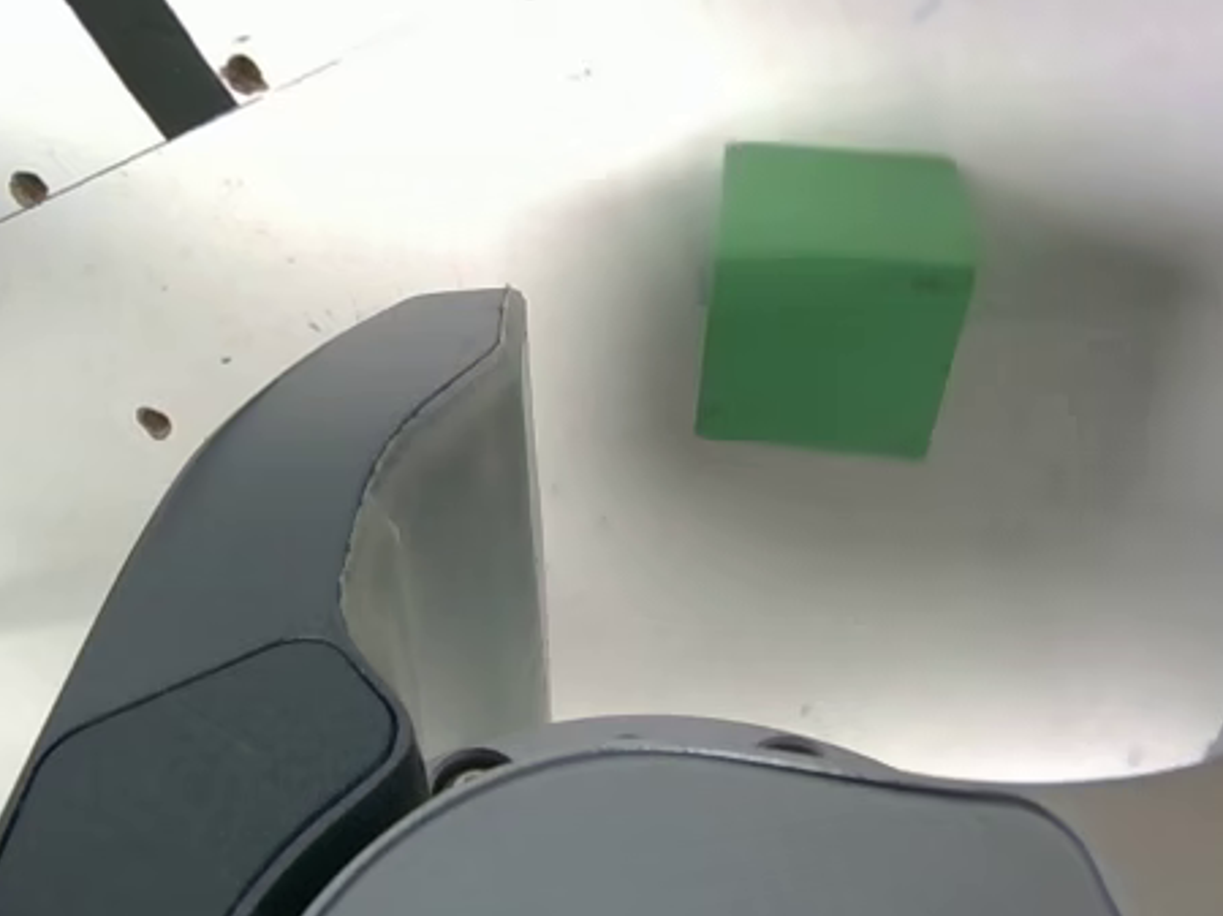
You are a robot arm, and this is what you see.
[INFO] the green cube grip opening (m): 0.039
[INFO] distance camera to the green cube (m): 0.166
